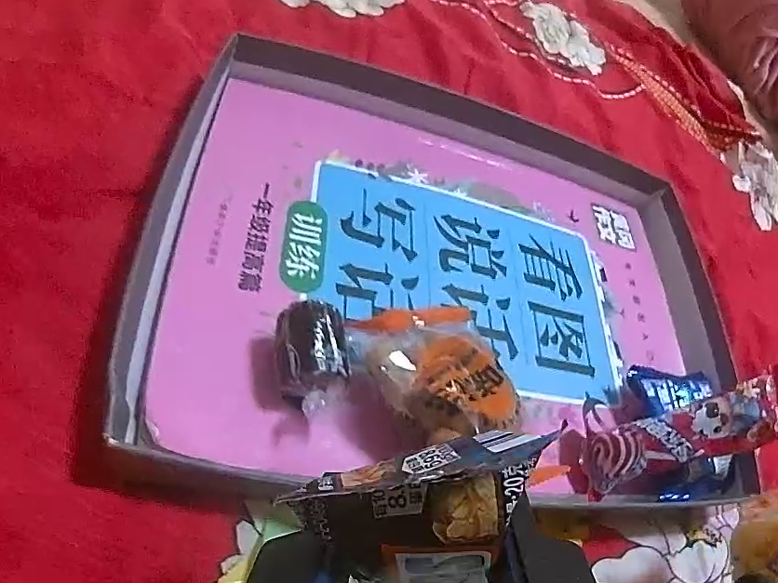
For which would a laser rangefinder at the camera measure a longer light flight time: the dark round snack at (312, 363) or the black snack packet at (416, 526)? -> the dark round snack
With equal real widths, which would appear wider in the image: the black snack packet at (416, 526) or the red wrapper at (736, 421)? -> the black snack packet
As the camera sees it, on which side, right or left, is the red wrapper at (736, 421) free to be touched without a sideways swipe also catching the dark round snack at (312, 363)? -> right
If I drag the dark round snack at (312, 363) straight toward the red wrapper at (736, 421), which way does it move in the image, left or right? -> right
